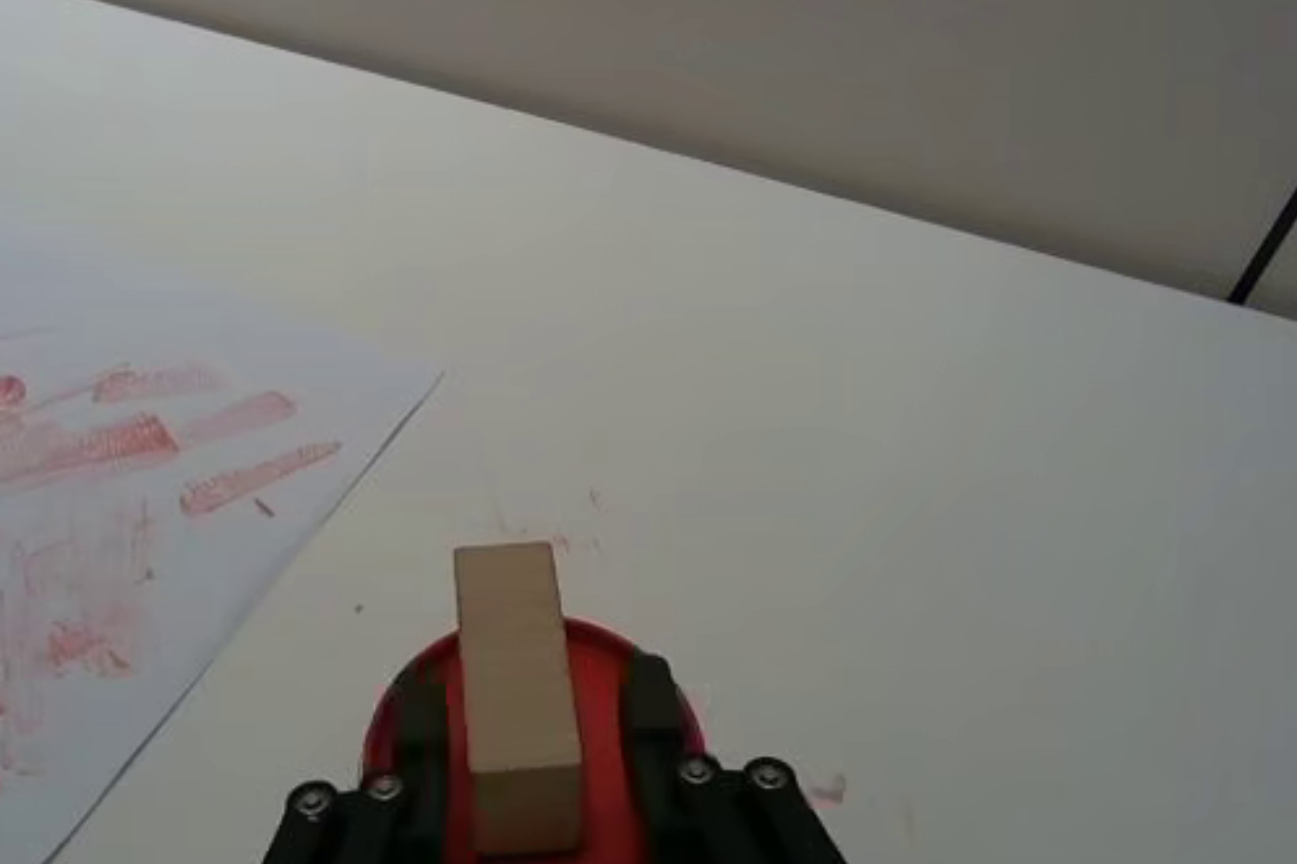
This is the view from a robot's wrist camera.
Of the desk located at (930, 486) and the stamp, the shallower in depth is the stamp.
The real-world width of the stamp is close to 0.016 m.
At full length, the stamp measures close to 0.048 m.
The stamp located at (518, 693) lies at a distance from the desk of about 0.147 m.
